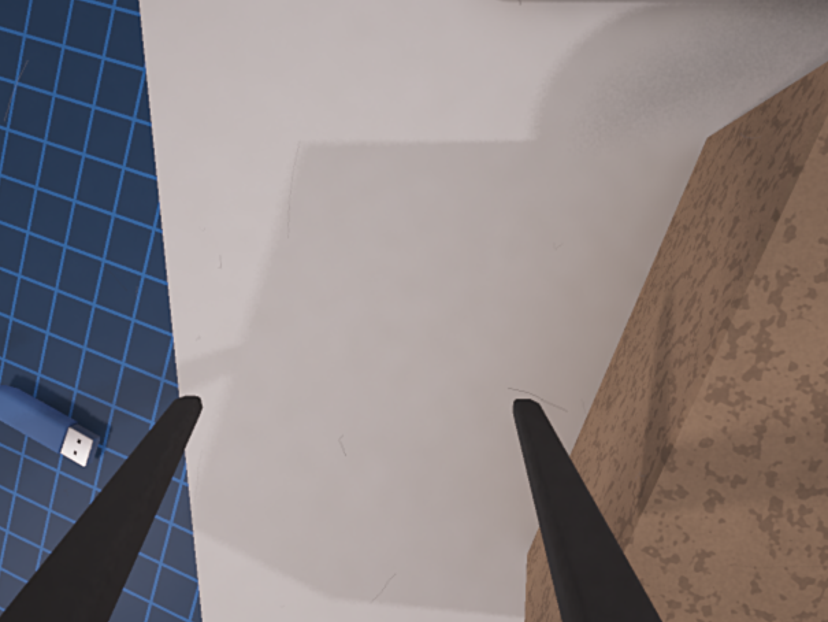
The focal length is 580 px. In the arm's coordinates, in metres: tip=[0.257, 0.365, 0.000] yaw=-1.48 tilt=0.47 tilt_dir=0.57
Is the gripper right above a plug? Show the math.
Plug: at (44, 424)
Where the gripper would land: (417, 350)
Gap right in the image ≈ -0.149 m
Gap up in the image ≈ -0.036 m
Image right, in the arm's axes = (cos(yaw), sin(yaw)) = (cos(-1.48), sin(-1.48)) = (0.091, -0.996)
Image up, in the arm's axes = (-sin(yaw), cos(yaw)) = (0.996, 0.091)
Move = gap right · image right + gap up · image up = -0.149 · (0.091, -0.996) + (-0.036) · (0.996, 0.091) = (-0.049, 0.145) m
New position = tip + move = (0.257, 0.365) + (-0.049, 0.145) = (0.208, 0.510) m
Length of the move = √((-0.049)² + 0.145²) = 0.153 m
Lined up (within 0.02 m)? 0.153 ≥ 0.02, so no
